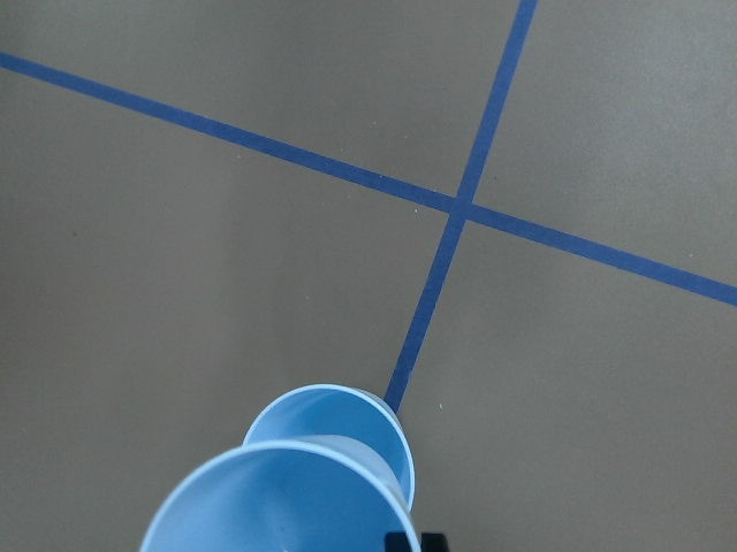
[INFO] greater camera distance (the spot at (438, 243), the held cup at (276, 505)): spot at (438, 243)
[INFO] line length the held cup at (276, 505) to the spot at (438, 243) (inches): 6.6
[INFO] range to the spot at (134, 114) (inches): 13.5
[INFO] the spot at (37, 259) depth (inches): 13.4
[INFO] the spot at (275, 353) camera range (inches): 12.4
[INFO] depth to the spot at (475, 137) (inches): 12.4
